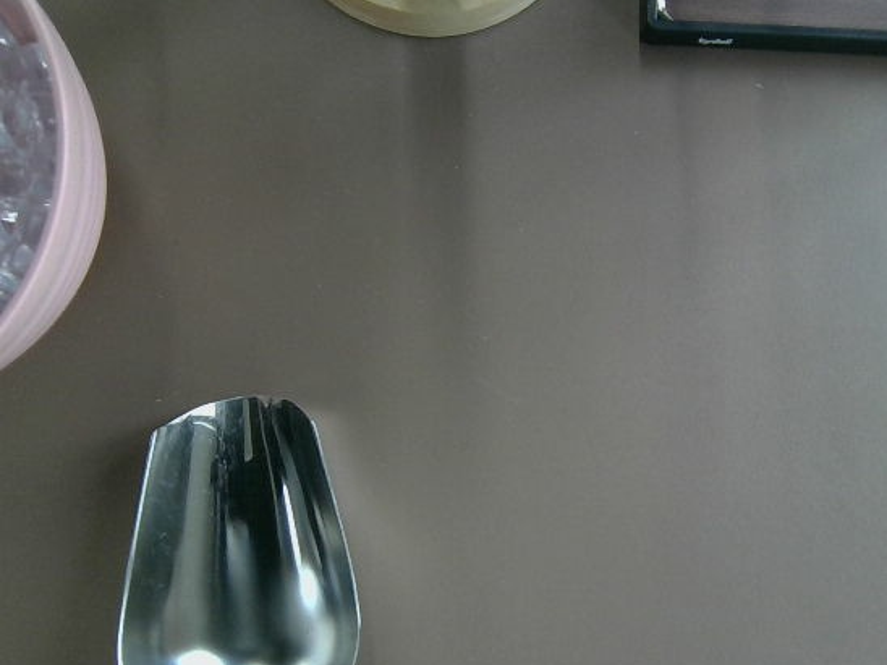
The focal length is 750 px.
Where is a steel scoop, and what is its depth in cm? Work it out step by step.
Pixel: (238, 626)
Edge pixels: (127, 579), (353, 579)
Size in pixels = 353 - 127 = 226 px
Actual size ≈ 9.4 cm
Depth = focal length · actual size / size in pixels = 750 · 9.4 / 226 = 31.2 cm
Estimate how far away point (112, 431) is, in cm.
33.8
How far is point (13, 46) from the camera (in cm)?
28.9
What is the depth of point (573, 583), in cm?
34.7
